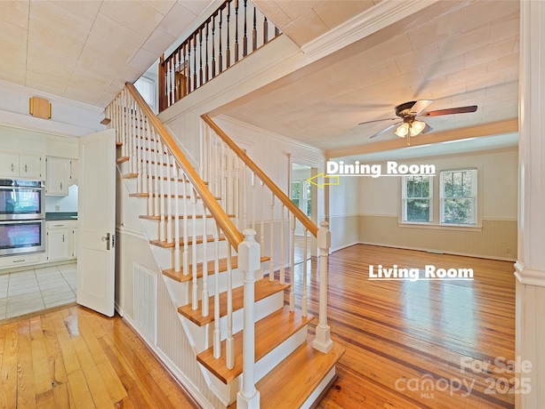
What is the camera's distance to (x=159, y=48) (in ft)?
6.91

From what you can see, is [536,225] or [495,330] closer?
[536,225]

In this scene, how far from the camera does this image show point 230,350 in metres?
1.31

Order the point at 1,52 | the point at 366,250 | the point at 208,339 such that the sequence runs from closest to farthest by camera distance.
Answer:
the point at 208,339 < the point at 1,52 < the point at 366,250

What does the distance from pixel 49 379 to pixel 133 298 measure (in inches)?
30.6

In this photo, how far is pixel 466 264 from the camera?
16.4 ft

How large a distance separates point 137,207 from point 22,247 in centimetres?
374

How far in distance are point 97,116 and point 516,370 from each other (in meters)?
4.59

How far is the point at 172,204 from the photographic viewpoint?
2.49 metres

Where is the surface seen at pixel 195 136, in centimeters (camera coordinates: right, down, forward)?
(-98, -86, 293)

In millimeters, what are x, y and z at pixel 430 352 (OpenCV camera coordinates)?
(1392, 1303, 2093)

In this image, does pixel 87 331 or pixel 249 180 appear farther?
pixel 249 180

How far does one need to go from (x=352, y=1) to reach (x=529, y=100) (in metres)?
1.03

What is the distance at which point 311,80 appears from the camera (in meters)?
2.38

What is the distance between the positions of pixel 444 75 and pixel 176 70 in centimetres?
338

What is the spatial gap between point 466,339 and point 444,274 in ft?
7.82

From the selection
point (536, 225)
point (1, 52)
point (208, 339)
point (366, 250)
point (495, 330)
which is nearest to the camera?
point (536, 225)

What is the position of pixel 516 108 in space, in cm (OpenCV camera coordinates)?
(321, -126, 315)

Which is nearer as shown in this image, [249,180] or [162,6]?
[162,6]

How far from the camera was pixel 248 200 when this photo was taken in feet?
12.3

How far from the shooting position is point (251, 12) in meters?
4.00

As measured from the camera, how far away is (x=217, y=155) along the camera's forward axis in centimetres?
290

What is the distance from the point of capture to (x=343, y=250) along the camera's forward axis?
6.34m
